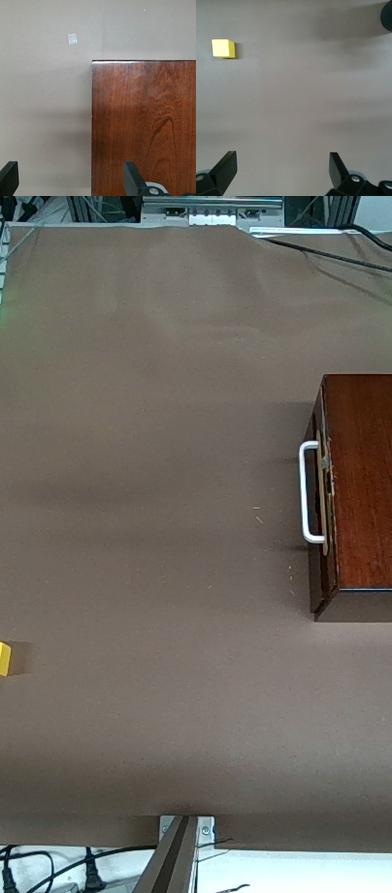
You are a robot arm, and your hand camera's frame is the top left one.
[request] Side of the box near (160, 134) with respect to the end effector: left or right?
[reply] Pretty sure it's right.
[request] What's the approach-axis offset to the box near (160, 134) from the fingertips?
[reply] 0.201m.
